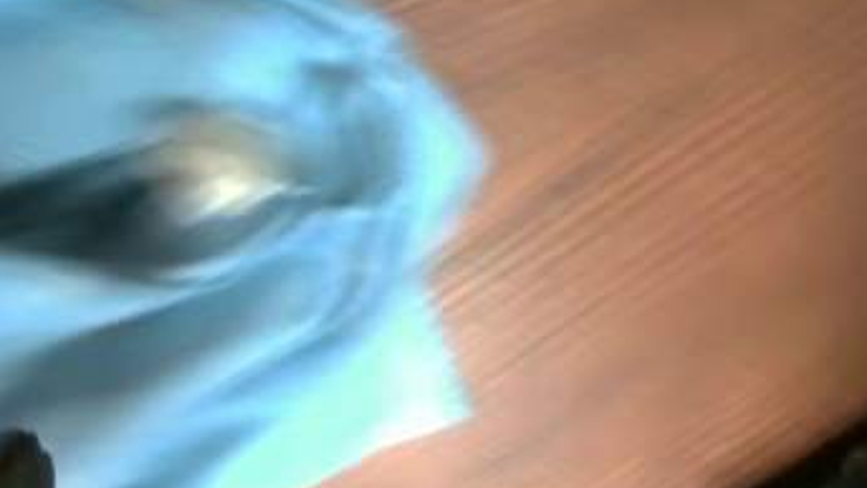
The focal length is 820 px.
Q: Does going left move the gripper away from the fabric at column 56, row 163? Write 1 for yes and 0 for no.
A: 0
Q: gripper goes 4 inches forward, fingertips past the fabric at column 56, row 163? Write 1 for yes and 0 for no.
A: 0
